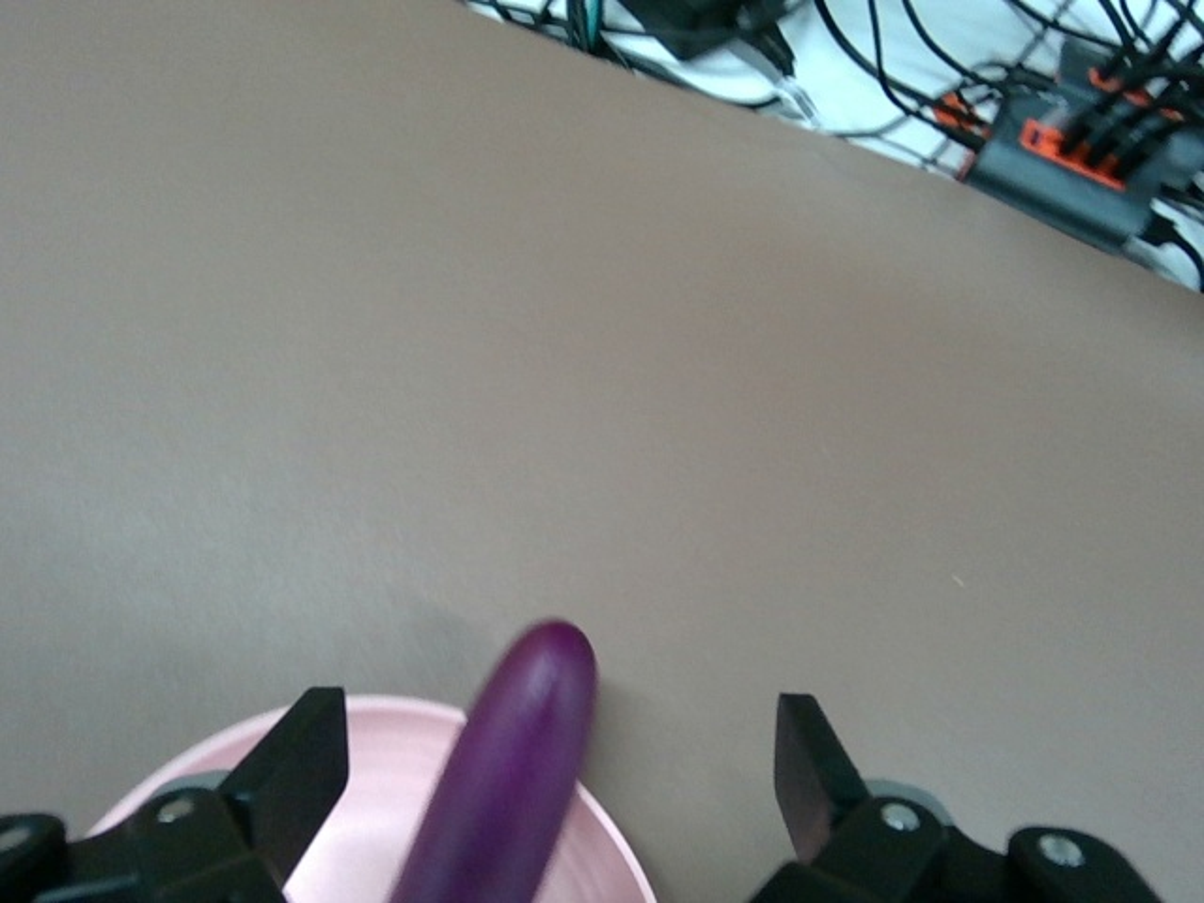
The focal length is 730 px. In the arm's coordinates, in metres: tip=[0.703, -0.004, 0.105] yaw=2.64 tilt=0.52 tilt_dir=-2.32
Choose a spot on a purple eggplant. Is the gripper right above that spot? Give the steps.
Purple eggplant: at (503, 794)
Spot straight below the gripper: (550, 744)
Error right in the image ≈ -0.013 m
Error up in the image ≈ -0.013 m
Image right, in the arm's axes = (cos(yaw), sin(yaw)) = (cos(2.64), sin(2.64)) = (-0.877, 0.481)
Image up, in the arm's axes = (-sin(yaw), cos(yaw)) = (-0.481, -0.877)
Move = error right * image right + error up * image up = -0.013 * (-0.877, 0.481) + (-0.013) * (-0.481, -0.877) = (0.018, 0.005) m
Goal = tip + move = (0.703, -0.004) + (0.018, 0.005) = (0.721, 0.001) m
Length of the move = sqrt(0.018^2 + 0.005^2) = 0.019 m
Lined up (within 0.02 m)? 0.019 < 0.02, so yes
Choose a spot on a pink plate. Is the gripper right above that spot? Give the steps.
Pink plate: at (399, 738)
Spot straight below the gripper: (550, 744)
Error right in the image ≈ -0.049 m
Error up in the image ≈ 0.004 m
Image right, in the arm's axes = (cos(yaw), sin(yaw)) = (cos(2.64), sin(2.64)) = (-0.877, 0.481)
Image up, in the arm's axes = (-sin(yaw), cos(yaw)) = (-0.481, -0.877)
Move = error right * image right + error up * image up = -0.049 * (-0.877, 0.481) + 0.004 * (-0.481, -0.877) = (0.041, -0.027) m
Goal = tip + move = (0.703, -0.004) + (0.041, -0.027) = (0.744, -0.031) m
Length of the move = sqrt(0.041^2 + (-0.027)^2) = 0.049 m
Lined up (within 0.02 m)? 0.049 >= 0.02, so no
